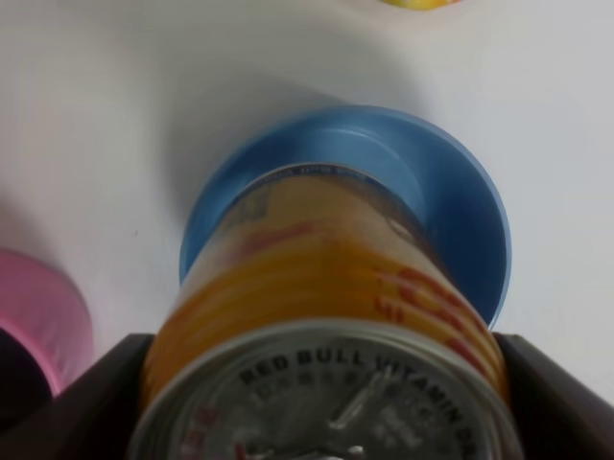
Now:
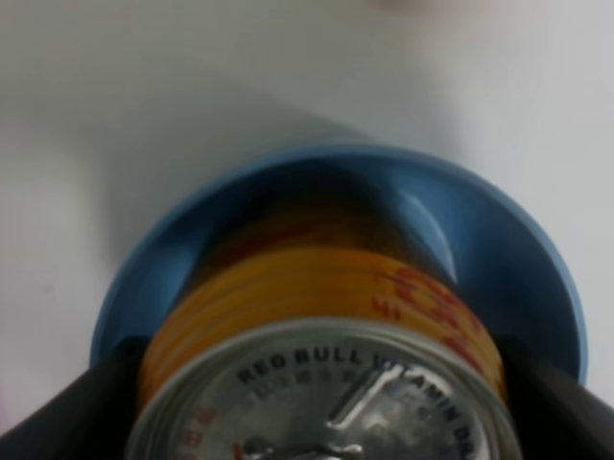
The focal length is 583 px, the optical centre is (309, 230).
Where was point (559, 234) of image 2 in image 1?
[511, 189]
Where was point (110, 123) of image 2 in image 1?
[179, 111]
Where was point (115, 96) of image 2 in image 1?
[183, 91]
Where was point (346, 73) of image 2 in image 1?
[352, 71]
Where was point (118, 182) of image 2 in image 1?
[184, 155]
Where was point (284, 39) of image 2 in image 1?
[306, 47]
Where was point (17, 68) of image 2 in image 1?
[111, 71]
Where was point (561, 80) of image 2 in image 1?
[509, 74]
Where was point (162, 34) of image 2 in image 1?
[218, 45]
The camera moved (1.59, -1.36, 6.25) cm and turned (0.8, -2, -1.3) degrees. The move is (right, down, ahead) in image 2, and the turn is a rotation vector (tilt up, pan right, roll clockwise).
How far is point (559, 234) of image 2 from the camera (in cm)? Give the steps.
Match in image 1: (511, 189)
Lens distortion: small
Corrected for the turn = (511, 189) rotated by (-0.8, 2, 1.3) degrees = (535, 202)
Parallax in y = 202 - 234 = -32 px
Pixels from centre = 202 - 230 = -28 px
Depth = (focal length * move down - pixels from centre * move ahead) / parallax = (583 * (-1.36) - (-28) * 6.25) / (-32) = (-792.88 - (-175)) / (-32) = -617.88 / (-32) = 19.3 cm
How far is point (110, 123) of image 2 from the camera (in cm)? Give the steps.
Match in image 1: (179, 111)
Lens distortion: small
Corrected for the turn = (179, 111) rotated by (-0.8, 2, 1.3) degrees = (203, 118)
Parallax in x = 203 - 110 = 93 px
Pixels from centre = 203 - 309 = -106 px
Depth = (focal length * move right - pixels from centre * move ahead) / parallax = (583 * 1.59 - (-106) * 6.25) / 93 = (926.97 - (-662.5)) / 93 = 1589.47 / 93 = 17.1 cm
